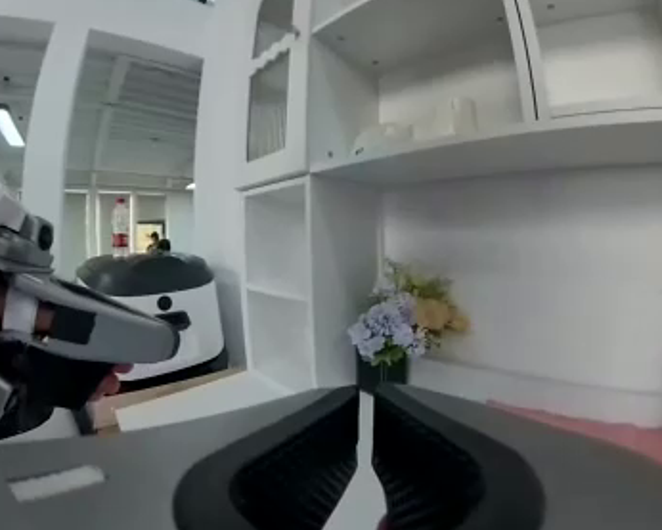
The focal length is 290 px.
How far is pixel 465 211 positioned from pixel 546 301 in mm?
314

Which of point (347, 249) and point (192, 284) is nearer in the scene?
point (347, 249)

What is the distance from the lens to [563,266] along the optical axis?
555 millimetres

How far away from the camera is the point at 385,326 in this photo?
653 millimetres

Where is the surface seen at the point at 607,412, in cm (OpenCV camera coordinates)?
(65.7, 37.8, 47.6)

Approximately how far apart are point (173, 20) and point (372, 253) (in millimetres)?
2258

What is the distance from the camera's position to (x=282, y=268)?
987mm

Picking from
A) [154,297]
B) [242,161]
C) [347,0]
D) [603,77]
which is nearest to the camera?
[603,77]

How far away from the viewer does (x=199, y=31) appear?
1735 mm

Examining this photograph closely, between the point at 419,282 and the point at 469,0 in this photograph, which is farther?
the point at 419,282

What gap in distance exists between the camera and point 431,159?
51.4 centimetres

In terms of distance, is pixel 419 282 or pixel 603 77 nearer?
pixel 603 77

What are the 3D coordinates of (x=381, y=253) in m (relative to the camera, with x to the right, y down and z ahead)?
(0.154, -0.035, 0.869)

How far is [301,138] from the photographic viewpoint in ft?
2.034

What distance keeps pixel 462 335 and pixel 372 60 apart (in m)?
0.809

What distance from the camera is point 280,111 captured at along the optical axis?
69.4 centimetres

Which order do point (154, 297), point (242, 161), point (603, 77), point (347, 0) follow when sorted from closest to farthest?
1. point (603, 77)
2. point (347, 0)
3. point (242, 161)
4. point (154, 297)

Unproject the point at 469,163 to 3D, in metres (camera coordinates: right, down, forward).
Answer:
(0.285, -0.211, 0.533)

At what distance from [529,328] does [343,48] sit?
857 millimetres

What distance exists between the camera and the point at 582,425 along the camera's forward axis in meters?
0.500

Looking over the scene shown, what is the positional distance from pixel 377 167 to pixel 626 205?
0.571 metres

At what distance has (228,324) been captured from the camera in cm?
146.4

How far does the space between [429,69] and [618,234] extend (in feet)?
2.036
